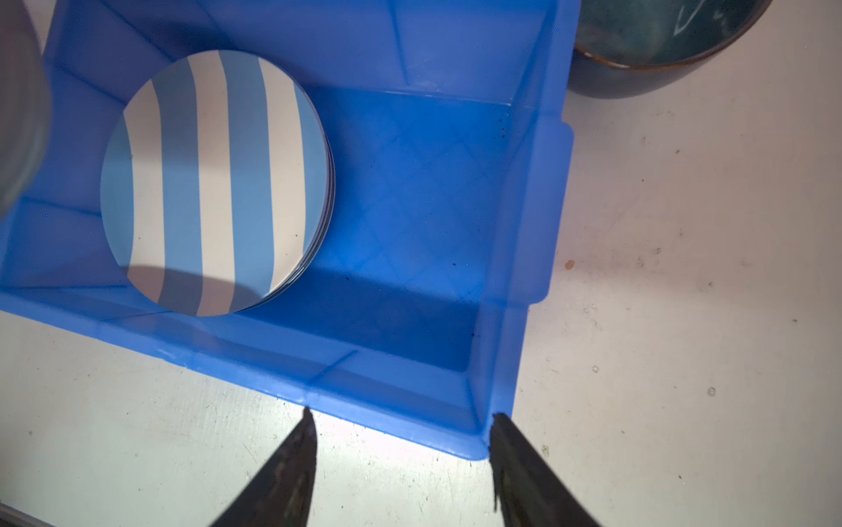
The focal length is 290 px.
width of the blue-white striped plate at 217,189: 20.4 centimetres
d(the dark blue bowl at 641,41, the blue-white striped plate at 217,189): 36.6 centimetres
